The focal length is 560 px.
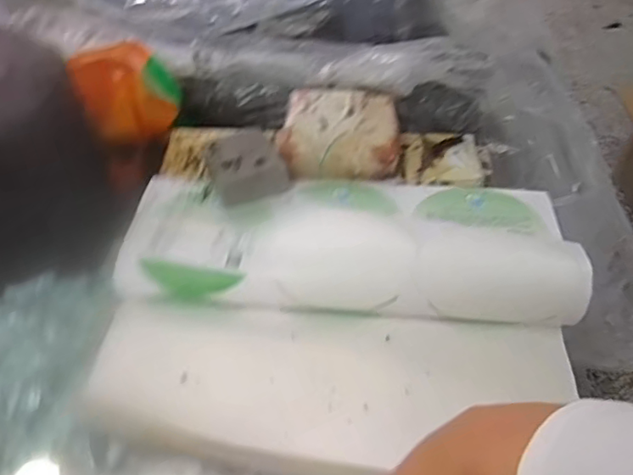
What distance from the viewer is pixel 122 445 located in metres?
0.533

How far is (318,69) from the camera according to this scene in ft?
2.616

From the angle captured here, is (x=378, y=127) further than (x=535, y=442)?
Yes

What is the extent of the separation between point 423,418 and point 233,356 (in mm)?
201

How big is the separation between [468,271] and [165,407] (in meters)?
0.339

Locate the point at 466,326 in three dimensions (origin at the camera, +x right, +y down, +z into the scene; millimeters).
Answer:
(155, 92, 580)

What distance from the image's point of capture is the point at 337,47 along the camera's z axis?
31.62 inches

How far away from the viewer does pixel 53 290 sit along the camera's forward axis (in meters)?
0.626

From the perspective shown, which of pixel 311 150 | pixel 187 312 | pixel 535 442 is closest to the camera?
pixel 535 442

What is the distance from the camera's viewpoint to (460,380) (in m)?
0.567

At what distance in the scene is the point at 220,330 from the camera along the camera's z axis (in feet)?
1.931

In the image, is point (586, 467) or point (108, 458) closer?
point (586, 467)

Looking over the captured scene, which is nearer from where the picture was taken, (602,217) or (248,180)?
(248,180)

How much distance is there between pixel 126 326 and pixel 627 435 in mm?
484

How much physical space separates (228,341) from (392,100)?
0.391 m

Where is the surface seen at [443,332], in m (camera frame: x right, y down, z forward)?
(0.130, 0.097, 0.573)

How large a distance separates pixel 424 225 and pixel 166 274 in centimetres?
28.7

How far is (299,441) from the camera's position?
0.534 meters

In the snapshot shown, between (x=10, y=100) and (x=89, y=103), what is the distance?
24.7cm

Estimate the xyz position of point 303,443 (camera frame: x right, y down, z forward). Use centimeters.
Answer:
(-1.3, 19.6, 53.3)

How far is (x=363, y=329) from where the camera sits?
577 millimetres

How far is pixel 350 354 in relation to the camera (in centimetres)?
56.6

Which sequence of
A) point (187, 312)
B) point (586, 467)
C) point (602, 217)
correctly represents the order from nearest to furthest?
point (586, 467), point (187, 312), point (602, 217)
